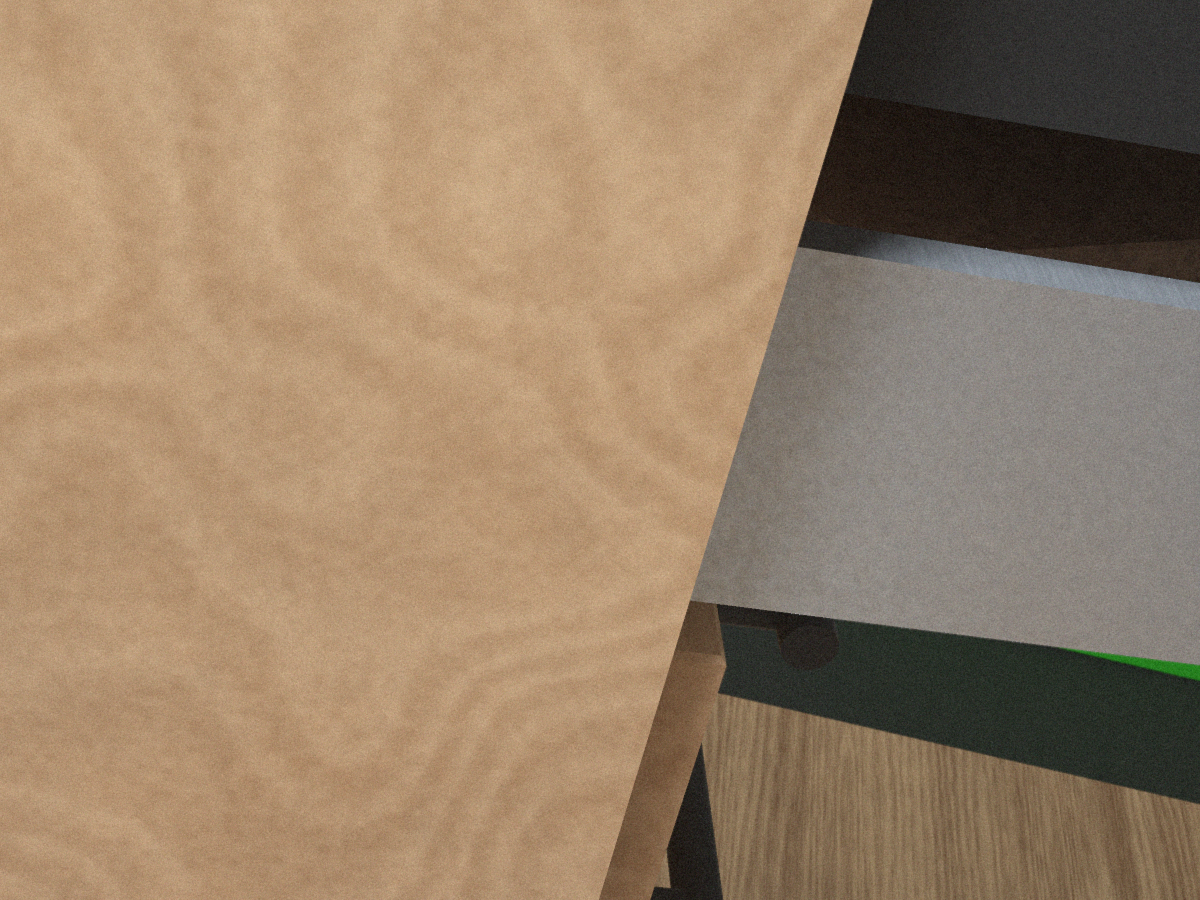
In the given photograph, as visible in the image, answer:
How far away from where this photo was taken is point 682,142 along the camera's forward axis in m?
0.235

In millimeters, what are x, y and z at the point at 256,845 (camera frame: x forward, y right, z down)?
(300, -52, 60)

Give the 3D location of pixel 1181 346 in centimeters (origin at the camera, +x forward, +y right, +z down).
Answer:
(27.1, 8.0, -1.4)

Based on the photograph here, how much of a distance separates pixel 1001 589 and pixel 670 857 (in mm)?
155

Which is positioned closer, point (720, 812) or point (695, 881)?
point (695, 881)

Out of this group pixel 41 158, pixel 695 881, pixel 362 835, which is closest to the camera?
pixel 41 158

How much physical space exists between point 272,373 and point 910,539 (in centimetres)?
9.8

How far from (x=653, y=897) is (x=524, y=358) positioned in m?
0.194

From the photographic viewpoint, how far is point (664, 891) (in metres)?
0.414

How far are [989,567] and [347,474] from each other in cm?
9.7

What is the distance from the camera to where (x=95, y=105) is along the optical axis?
0.228 metres

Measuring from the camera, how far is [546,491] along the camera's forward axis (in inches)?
10.39

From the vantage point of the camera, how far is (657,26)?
0.741 feet

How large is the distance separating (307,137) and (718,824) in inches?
16.84

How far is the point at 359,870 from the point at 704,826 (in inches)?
5.55

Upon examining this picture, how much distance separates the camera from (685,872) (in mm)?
419

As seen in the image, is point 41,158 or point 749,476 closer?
point 41,158

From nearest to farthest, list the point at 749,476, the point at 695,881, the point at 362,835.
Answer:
1. the point at 749,476
2. the point at 362,835
3. the point at 695,881

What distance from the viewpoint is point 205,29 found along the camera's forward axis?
22.3 cm

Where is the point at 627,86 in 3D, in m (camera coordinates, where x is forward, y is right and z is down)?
(0.230, 0.003, -0.042)

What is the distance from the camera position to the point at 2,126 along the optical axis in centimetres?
22.9

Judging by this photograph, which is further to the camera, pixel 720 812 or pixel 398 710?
pixel 720 812

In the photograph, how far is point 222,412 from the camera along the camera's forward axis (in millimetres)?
254
